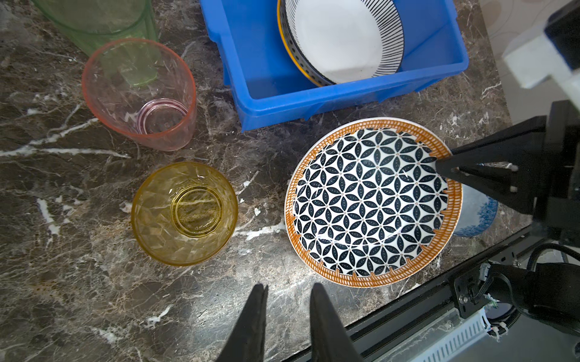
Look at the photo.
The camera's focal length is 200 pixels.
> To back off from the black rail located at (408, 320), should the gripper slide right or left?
Left.
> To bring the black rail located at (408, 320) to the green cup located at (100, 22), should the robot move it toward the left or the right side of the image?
Left.
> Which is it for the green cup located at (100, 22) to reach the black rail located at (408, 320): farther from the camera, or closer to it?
Farther.
